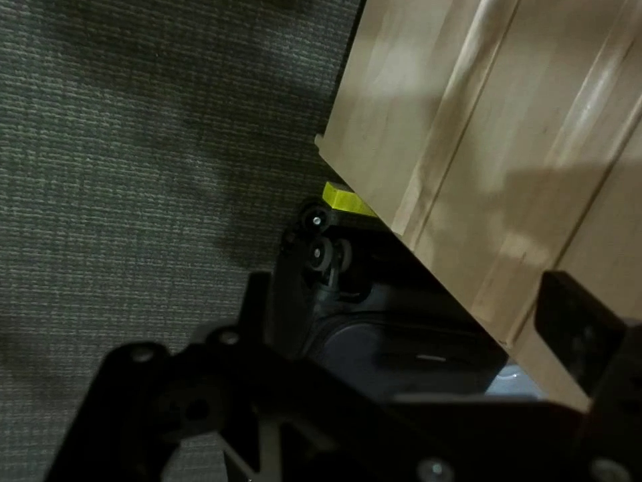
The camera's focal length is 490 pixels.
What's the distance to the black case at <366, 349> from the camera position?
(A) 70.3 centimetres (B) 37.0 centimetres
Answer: A
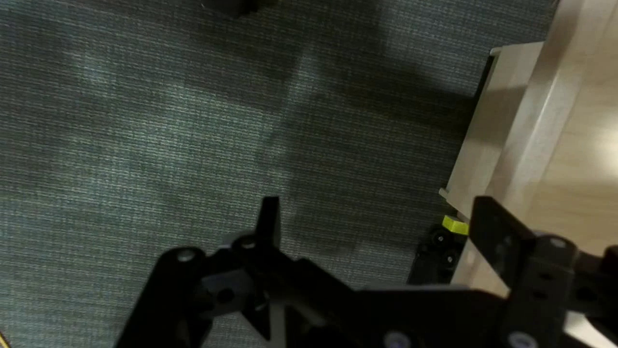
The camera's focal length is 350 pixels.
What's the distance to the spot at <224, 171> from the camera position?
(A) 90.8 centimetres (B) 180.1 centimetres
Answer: A
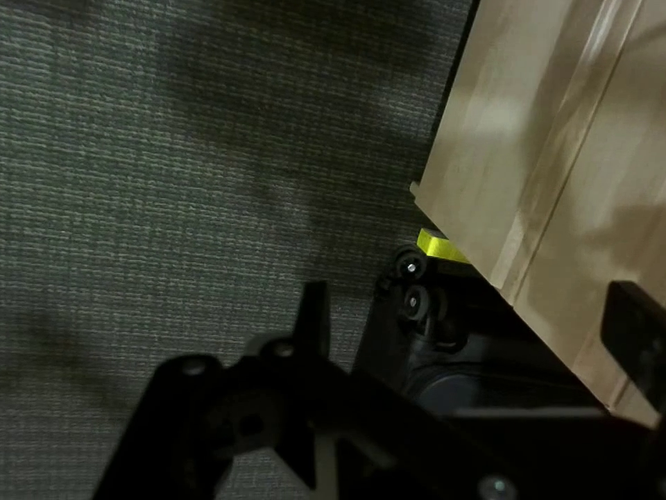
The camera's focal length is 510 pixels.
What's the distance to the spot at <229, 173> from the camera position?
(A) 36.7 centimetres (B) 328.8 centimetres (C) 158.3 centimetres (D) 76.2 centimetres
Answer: D
